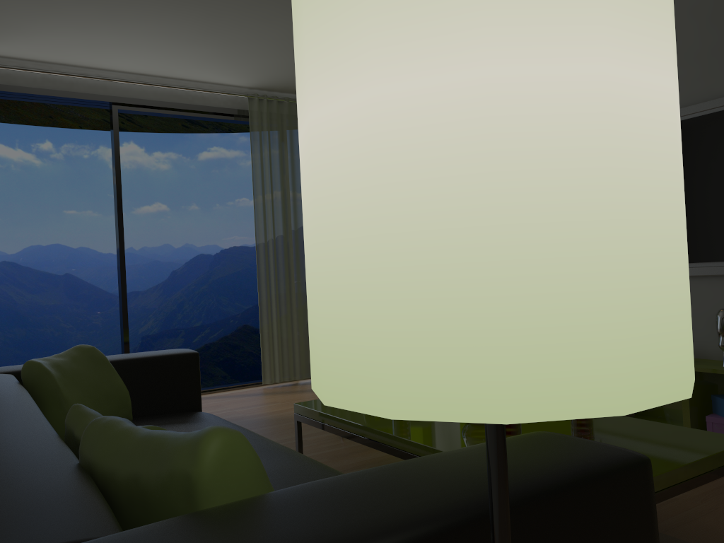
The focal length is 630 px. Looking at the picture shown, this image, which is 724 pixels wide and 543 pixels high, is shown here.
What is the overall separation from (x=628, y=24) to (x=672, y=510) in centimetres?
244

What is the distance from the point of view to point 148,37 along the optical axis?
4266 millimetres

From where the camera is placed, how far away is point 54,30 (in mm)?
4070

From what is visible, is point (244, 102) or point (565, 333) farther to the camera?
point (244, 102)

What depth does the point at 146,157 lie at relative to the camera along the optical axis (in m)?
11.1

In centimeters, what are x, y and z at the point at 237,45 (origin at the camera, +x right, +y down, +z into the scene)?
(-90, -162, 450)

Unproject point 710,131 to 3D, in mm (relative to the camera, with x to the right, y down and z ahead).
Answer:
(1864, -751, 3356)

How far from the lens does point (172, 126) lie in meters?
11.3

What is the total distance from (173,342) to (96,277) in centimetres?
172

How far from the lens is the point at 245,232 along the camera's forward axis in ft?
37.7

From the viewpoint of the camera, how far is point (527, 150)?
35 cm

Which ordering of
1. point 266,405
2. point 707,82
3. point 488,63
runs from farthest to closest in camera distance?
1. point 266,405
2. point 707,82
3. point 488,63

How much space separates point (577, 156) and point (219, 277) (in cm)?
1137

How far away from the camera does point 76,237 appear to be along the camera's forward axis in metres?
10.6

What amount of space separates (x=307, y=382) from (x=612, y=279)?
547cm

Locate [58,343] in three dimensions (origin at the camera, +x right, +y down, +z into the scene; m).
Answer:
(-5.02, 1.19, 10.36)

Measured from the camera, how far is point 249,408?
15.3 ft

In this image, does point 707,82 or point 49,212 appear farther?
point 49,212

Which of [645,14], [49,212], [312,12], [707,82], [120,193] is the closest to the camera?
[645,14]

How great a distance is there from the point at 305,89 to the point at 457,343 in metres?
0.21

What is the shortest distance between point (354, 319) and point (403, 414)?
68 mm

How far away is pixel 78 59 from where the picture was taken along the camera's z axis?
4.61m

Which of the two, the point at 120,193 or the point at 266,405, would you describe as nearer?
the point at 266,405
